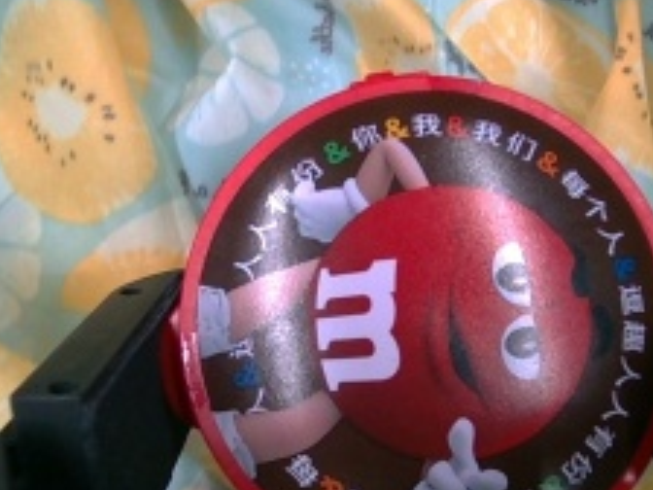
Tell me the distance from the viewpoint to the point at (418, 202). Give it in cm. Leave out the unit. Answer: 8
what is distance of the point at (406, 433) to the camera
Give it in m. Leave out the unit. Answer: 0.08
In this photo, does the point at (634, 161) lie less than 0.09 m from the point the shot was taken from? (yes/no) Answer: No.
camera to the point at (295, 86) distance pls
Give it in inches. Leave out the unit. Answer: 6
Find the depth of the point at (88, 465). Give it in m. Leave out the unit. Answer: 0.07
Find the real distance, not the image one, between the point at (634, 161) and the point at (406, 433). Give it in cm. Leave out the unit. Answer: 9
